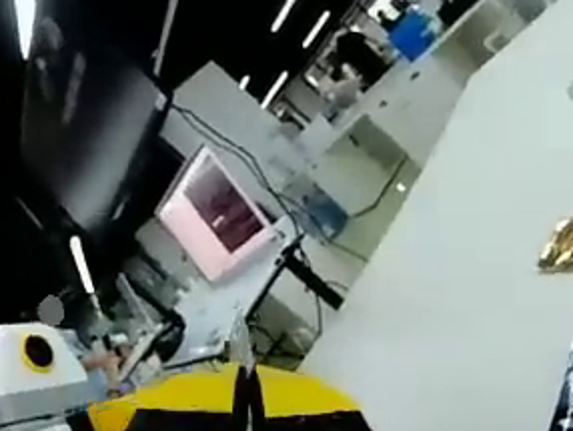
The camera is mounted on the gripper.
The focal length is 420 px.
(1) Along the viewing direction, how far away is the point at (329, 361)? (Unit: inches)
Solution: 22.9 inches
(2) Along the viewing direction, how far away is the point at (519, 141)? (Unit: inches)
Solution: 22.0 inches
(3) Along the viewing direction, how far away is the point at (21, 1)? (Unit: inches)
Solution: 65.3 inches
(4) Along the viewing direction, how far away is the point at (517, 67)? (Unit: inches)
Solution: 30.3 inches
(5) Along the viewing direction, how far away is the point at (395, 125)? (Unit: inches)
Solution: 116.2 inches
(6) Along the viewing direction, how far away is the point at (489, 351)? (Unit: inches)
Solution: 12.9 inches
